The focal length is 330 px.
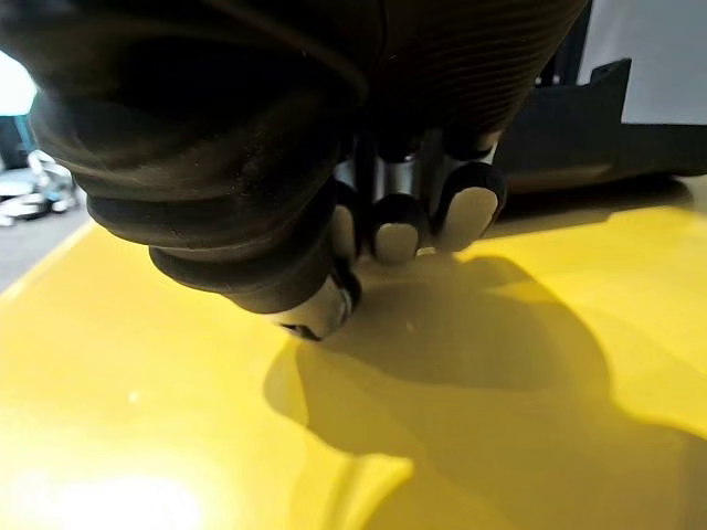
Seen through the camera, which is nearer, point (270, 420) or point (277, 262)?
point (277, 262)

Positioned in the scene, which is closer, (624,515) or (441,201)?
(624,515)

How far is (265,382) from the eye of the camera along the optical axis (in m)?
0.104

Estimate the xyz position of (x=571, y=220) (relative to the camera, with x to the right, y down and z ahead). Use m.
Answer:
(0.112, -0.029, 0.167)

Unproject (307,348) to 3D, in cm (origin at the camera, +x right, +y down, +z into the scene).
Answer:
(-1.3, 2.4, 11.3)

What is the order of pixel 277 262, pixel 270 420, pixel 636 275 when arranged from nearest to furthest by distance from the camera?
pixel 277 262, pixel 270 420, pixel 636 275

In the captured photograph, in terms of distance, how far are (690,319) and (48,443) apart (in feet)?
0.682

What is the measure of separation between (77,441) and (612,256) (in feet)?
0.670

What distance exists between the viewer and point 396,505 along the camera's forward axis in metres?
0.076

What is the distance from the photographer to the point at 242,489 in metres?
0.081

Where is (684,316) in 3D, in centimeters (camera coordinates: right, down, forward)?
(11.8, 1.3, 11.5)

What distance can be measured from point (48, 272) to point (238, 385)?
133 millimetres

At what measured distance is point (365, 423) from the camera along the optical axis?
0.091 metres

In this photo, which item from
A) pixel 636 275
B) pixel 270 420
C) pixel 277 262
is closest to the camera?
pixel 277 262

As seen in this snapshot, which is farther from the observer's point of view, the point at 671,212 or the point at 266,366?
the point at 671,212

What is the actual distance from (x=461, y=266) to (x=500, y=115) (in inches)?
2.85

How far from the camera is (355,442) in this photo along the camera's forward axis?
0.287ft

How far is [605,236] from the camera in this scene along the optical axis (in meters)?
0.156

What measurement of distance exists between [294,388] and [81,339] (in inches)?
3.47

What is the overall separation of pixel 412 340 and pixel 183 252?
0.252ft

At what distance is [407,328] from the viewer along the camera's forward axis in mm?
117

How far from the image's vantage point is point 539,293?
0.128 meters

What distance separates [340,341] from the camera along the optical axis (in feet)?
0.375
